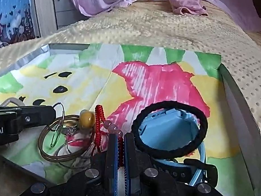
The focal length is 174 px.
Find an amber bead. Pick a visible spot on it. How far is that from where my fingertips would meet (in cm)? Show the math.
Where the fingertips would meet: pixel (118, 141), depth ≈ 12.9 cm
Amber bead: pixel (87, 119), depth ≈ 16.7 cm
Ahead = object depth − fingertip depth = 16.7 − 12.9 = 3.8 cm
Right of the fingertips ≈ -3.0 cm
Down from the fingertips ≈ -1.1 cm
Straight-line distance = √(ahead² + right² + down²) = √(3.8² + (-3.0)² + (-1.1)²) = 5.0 cm
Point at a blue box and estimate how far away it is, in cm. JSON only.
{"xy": [170, 129], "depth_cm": 12.8}
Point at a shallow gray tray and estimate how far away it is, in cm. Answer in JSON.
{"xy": [246, 107], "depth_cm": 16.2}
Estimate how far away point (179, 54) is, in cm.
27.8
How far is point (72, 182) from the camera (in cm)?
7.0
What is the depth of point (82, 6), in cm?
118.7
